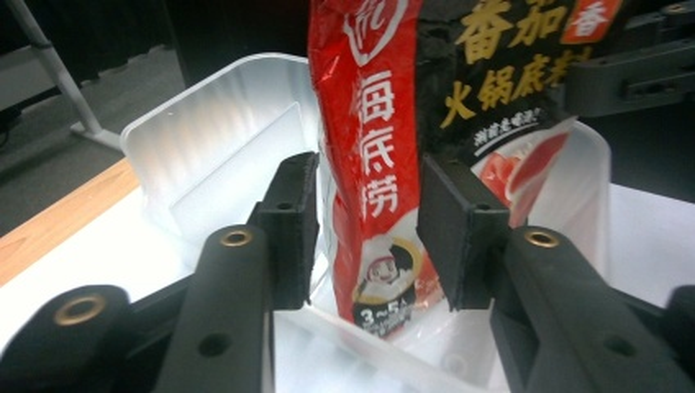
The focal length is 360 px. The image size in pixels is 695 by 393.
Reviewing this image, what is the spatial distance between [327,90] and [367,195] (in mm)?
45

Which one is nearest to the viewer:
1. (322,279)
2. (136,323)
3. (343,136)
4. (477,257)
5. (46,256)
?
(136,323)

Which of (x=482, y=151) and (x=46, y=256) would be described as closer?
(x=482, y=151)

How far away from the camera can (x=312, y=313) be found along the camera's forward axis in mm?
168

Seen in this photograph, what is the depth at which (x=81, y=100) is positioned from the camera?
140.4 centimetres

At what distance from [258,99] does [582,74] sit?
0.213 m

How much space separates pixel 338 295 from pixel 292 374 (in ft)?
0.207

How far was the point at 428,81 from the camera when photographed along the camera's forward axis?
120 mm

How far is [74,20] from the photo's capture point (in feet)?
5.731

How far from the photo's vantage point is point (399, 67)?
0.112 m

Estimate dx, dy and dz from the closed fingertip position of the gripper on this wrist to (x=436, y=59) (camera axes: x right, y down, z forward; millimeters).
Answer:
(25, -41, 9)

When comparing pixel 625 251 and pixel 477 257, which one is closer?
pixel 477 257

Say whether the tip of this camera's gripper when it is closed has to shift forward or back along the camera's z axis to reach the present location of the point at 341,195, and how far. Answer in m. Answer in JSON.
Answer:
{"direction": "forward", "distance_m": 0.024}

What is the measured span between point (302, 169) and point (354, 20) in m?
0.045

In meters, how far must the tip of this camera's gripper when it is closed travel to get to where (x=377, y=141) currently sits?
0.023

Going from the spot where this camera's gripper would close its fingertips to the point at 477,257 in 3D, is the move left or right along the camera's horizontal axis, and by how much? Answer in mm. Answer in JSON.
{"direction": "right", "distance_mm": 27}

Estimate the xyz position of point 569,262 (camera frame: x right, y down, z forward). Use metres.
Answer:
(0.044, 0.013, 0.070)

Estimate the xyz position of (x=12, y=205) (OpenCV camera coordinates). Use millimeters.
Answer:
(-1177, 31, 1240)

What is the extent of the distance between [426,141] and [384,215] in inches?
1.31

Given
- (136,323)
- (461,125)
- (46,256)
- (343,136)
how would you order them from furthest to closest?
(46,256)
(461,125)
(343,136)
(136,323)

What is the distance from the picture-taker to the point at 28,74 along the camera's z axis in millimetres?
1279

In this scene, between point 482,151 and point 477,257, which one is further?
point 482,151

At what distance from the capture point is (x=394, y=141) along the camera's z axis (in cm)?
12.7

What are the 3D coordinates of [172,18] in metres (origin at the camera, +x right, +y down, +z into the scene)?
(-0.560, -0.571, 1.131)

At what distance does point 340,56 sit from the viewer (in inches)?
4.09

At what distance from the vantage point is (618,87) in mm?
142

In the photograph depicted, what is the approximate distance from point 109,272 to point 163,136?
0.106 meters
